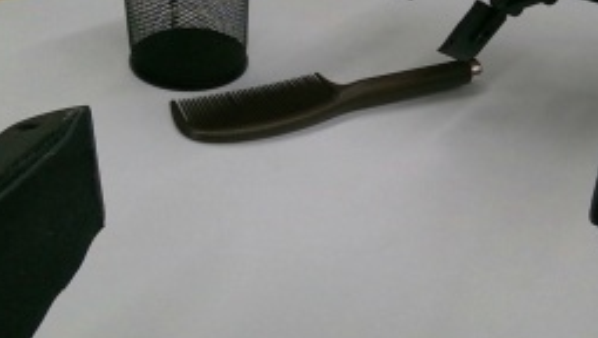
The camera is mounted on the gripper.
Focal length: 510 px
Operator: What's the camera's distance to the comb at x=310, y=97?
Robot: roughly 0.332m
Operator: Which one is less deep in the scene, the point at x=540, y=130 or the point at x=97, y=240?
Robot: the point at x=97, y=240
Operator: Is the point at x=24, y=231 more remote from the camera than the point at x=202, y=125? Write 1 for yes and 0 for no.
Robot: 0
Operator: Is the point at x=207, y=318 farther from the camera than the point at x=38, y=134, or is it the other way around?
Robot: the point at x=207, y=318
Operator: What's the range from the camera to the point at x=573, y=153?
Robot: roughly 0.325m
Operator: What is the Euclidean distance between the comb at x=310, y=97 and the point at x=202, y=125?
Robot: roughly 0.074m
